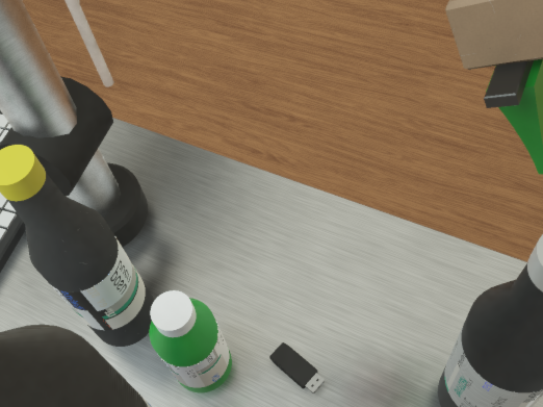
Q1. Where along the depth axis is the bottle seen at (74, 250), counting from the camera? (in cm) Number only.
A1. 40.6

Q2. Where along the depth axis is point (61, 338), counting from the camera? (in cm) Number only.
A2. 27.5

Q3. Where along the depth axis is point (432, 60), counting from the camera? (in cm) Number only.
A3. 154.4

